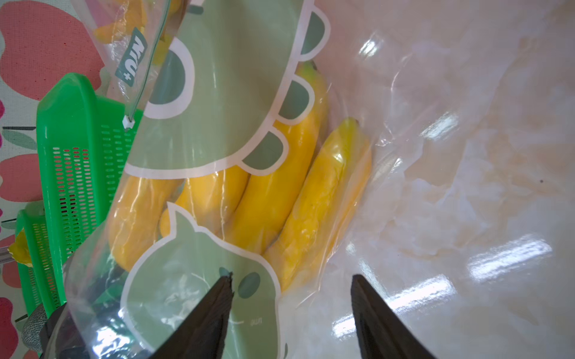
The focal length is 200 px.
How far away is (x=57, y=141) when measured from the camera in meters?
0.366

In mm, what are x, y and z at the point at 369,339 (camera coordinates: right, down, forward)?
(32, 60, 78)

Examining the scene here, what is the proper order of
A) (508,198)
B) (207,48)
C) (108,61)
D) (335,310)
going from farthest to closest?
(108,61), (335,310), (508,198), (207,48)

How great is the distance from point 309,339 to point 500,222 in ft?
0.649

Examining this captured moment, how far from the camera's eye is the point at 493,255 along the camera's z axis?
13.7cm

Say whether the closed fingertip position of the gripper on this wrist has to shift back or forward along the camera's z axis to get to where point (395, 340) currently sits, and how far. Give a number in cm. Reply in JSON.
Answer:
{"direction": "back", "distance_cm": 3.5}

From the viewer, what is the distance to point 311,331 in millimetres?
215

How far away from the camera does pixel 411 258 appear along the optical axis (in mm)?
162

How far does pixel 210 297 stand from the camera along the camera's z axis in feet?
0.257

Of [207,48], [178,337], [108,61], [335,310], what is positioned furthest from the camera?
[108,61]

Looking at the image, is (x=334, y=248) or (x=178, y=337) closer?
(x=178, y=337)

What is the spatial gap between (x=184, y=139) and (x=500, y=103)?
0.647ft

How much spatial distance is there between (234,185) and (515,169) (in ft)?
0.586

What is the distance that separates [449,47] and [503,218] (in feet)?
0.374

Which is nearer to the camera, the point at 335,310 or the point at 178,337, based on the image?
the point at 178,337

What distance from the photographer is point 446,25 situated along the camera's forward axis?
0.139 meters

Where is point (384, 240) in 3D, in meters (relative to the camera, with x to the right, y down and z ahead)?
(0.083, 0.052, 0.171)

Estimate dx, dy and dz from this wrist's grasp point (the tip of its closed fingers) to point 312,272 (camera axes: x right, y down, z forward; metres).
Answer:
(0.026, 0.044, 0.113)

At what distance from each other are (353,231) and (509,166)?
112 millimetres

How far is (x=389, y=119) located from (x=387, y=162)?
0.106ft

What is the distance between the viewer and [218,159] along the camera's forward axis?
11.5cm

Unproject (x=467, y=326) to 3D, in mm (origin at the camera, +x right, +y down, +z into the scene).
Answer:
(132, 103, 147)

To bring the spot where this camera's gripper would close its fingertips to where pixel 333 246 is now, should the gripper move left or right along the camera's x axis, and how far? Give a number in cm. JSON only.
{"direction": "right", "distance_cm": 4.4}

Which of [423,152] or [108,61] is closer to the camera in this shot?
[423,152]

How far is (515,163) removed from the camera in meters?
0.128

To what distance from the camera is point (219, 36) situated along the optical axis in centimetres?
10.4

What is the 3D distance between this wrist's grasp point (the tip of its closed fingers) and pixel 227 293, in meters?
0.028
